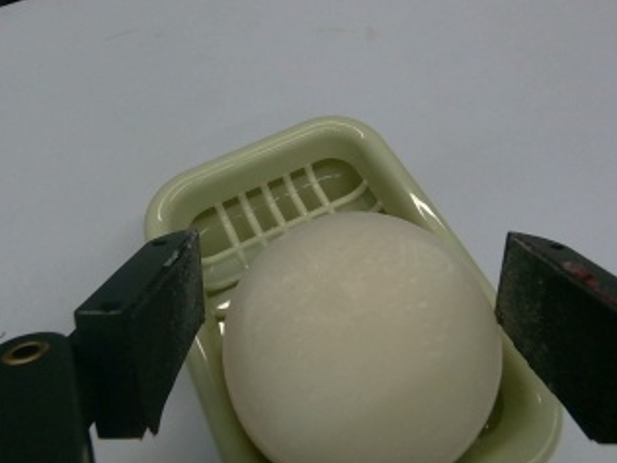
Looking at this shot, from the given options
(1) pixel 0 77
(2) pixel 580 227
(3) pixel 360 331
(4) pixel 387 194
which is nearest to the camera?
(3) pixel 360 331

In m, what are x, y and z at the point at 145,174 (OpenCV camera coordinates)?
(-0.069, -0.024, 0.179)

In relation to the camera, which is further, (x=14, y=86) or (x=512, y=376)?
(x=14, y=86)

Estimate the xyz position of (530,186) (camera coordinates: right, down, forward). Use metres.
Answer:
(0.090, -0.018, 0.170)

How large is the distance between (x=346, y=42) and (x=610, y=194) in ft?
0.445

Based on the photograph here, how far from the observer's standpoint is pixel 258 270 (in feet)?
0.343

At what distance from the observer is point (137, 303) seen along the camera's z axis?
67mm

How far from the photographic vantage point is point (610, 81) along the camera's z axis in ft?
0.637

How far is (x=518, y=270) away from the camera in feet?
0.282

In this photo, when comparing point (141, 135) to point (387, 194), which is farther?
point (141, 135)

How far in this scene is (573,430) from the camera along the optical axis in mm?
130

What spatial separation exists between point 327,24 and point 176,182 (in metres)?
0.131

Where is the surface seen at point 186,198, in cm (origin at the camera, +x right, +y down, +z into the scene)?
(-4.0, -1.1, 13.9)

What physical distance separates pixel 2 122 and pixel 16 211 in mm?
53

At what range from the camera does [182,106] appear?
0.195 m

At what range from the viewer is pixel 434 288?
0.097 metres

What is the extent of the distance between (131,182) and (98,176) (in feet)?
0.051

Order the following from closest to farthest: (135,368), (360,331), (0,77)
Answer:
(135,368), (360,331), (0,77)

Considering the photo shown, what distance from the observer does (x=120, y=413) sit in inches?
2.62

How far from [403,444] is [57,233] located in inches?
5.94

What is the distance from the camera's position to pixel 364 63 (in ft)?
0.668

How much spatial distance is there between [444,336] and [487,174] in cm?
10.3
